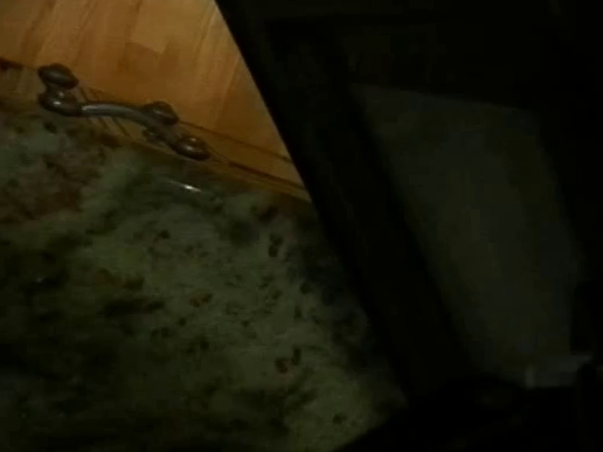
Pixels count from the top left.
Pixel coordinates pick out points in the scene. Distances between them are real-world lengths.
[request] What is the Euclidean distance between pixel (143, 268) and pixel (325, 305)? Tell me briefly.
[reply] Approximately 0.092 m.
[request] I'd like the distance from the camera to pixel (35, 115). Answer in a sentence.
[reply] I'd estimate 0.400 m.
[request] What's the distance to pixel (313, 339) from the camera position? Answer in a sentence.
[reply] The depth is 0.450 m.
[request] What's the range from the camera to pixel (325, 305)? Tell me briefly.
[reply] 0.447 m.
[request] what's the real distance pixel (313, 339) to pixel (35, 115)
Tell me briefly.
[reply] Approximately 0.168 m.
[request] Work out how far pixel (318, 266) is from the camera's viewpoint. Tell me briefly.
[reply] 0.442 m from the camera.
